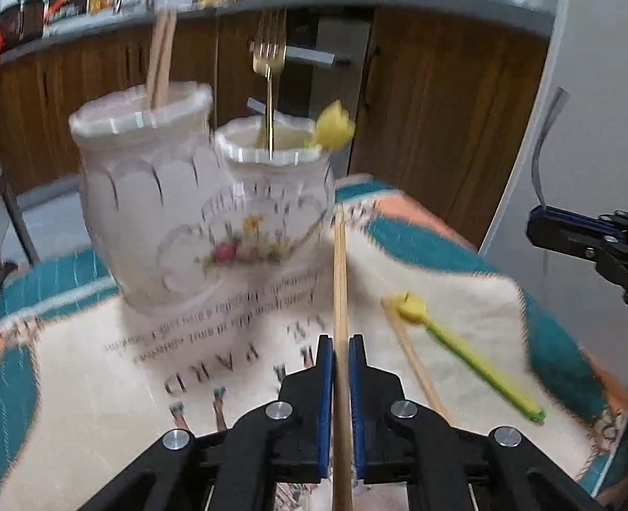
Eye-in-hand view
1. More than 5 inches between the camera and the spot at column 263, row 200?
Yes
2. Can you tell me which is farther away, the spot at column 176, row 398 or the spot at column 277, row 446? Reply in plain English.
Of the spot at column 176, row 398 and the spot at column 277, row 446, the more distant from the viewpoint is the spot at column 176, row 398.
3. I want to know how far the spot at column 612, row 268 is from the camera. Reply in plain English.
The depth of the spot at column 612, row 268 is 4.2 inches.
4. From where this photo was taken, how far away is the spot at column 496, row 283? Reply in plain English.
The spot at column 496, row 283 has a depth from the camera of 10.2 inches.
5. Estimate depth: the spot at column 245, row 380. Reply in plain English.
The estimated depth of the spot at column 245, row 380 from the camera is 7.0 inches.
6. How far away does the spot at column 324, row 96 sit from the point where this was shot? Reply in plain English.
Along the camera's viewing axis, the spot at column 324, row 96 is 30.9 inches out.
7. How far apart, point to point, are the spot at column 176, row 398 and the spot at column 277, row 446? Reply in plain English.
distance from the spot at column 176, row 398 to the spot at column 277, row 446 is roughly 4.7 inches
